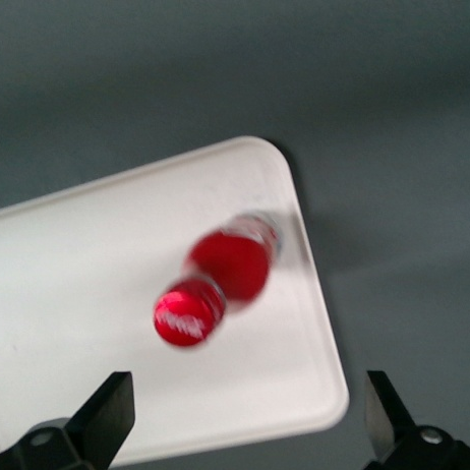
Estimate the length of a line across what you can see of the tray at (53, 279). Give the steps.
Actual size ~ 27.0 cm
Edges: (93, 182), (166, 455)
Apparent size = sqrt((166 - 93)**2 + (455 - 182)**2) = 283 px
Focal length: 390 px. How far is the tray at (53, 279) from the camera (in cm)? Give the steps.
Distance from the camera = focal length * actual size / apparent size = 390 * 27.0 / 283 = 37.2 cm
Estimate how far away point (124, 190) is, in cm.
33.9
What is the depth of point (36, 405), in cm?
38.6
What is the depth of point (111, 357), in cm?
36.9
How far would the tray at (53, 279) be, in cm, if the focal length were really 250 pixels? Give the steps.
Distance from the camera = focal length * actual size / apparent size = 250 * 27.0 / 283 = 23.9 cm
